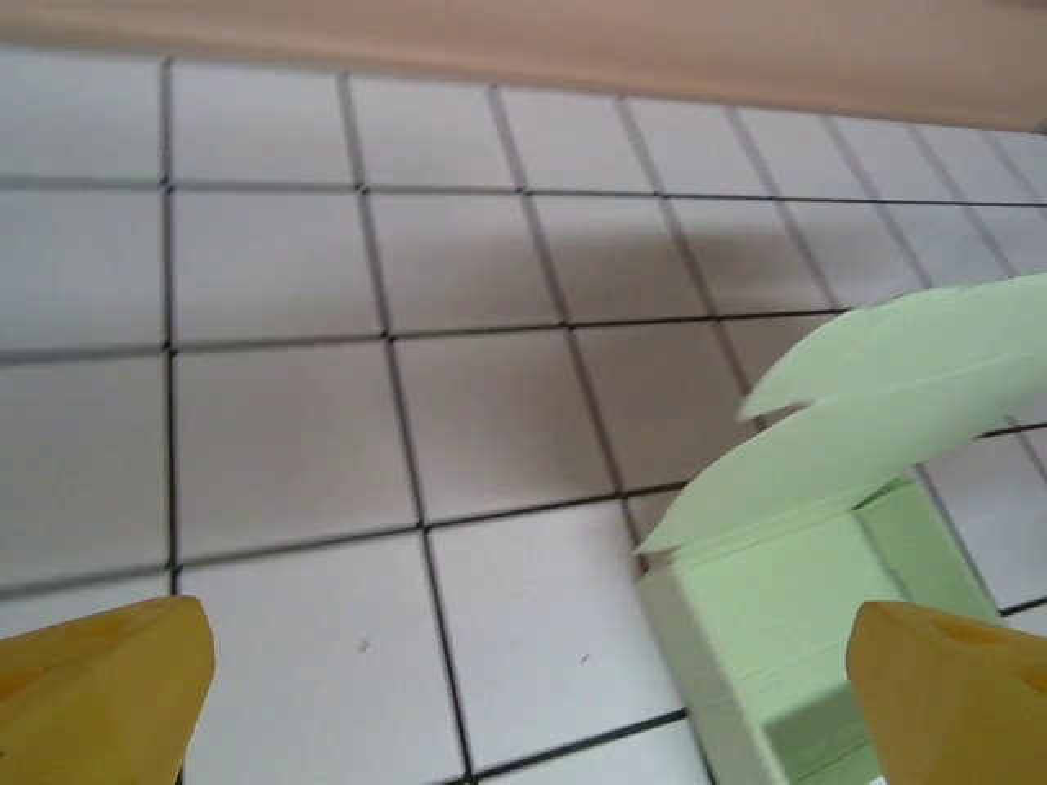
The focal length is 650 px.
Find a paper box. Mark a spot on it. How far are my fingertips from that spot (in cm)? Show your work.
Where the fingertips would meet: pixel (530, 631), depth ≈ 9.4 cm
Paper box: pixel (805, 524), depth ≈ 33.7 cm
Ahead = object depth − fingertip depth = 33.7 − 9.4 = 24.3 cm
Right of the fingertips ≈ 14.8 cm
Down from the fingertips ≈ 3.3 cm
Straight-line distance = √(ahead² + right² + down²) = √(24.3² + 14.8² + 3.3²) = 28.6 cm
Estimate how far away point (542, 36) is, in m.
0.458
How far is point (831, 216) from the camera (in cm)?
48.2
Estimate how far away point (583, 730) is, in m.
0.264
